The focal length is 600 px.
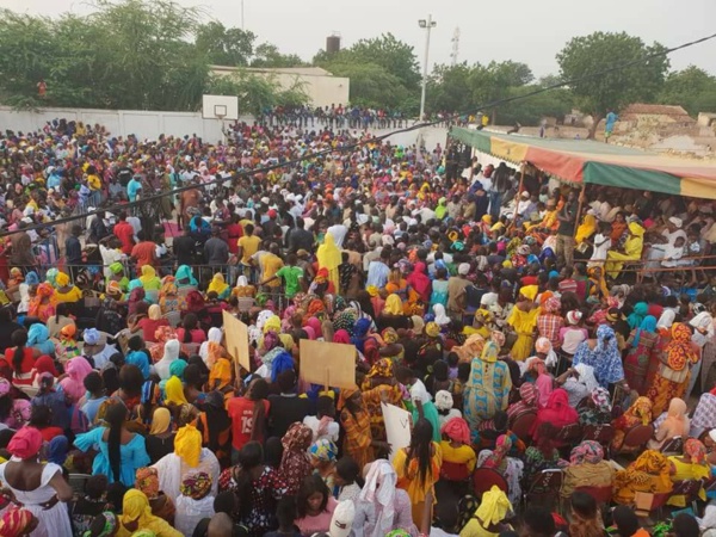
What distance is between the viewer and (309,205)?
42.6ft

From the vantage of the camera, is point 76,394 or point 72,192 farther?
point 72,192

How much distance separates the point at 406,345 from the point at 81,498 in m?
3.20

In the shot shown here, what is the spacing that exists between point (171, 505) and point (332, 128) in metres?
29.7

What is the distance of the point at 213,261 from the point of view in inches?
373

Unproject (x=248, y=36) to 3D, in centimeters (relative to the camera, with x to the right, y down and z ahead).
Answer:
(-1214, -2580, 6650)

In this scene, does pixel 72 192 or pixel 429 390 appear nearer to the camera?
pixel 429 390

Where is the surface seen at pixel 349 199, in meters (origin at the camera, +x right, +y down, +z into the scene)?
(-0.20, -1.53, 13.37)

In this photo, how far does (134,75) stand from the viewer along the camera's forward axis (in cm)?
3105

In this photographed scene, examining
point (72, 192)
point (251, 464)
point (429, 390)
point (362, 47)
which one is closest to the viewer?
point (251, 464)

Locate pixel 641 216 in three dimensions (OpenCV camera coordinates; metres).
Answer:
(5.09, -0.93, 10.75)

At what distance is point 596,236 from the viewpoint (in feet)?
31.4

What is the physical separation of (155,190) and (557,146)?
9.94 metres

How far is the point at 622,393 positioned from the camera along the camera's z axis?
6359mm

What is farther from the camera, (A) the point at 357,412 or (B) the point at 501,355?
(B) the point at 501,355

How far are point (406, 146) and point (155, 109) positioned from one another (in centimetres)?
1382

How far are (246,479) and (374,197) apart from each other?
1190 centimetres

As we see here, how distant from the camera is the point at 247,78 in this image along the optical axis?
3266 cm

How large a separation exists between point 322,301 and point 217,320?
4.27ft

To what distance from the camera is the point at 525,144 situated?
39.8 feet

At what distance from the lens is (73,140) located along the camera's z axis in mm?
22141

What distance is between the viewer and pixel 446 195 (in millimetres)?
15609

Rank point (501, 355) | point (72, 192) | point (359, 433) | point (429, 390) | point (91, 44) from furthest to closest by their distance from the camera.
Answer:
point (91, 44) → point (72, 192) → point (501, 355) → point (429, 390) → point (359, 433)
